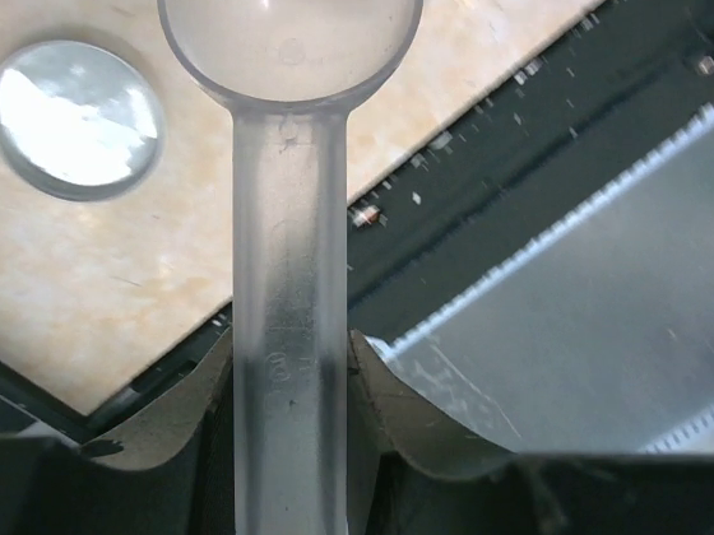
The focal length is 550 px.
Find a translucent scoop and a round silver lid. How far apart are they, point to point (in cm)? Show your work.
Translucent scoop: at (287, 35), depth ≈ 10.4 cm
Round silver lid: at (73, 102), depth ≈ 28.4 cm
Gap in the image plane ≈ 12.1 cm
Depth gap = 28.4 - 10.4 = 18.0 cm
Straight-line distance = √(gap in the image plane² + depth gap²) = √(12.1² + 18.0²) = 21.7 cm
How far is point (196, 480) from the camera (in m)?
0.06
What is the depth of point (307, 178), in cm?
11.3
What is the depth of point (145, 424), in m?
0.08
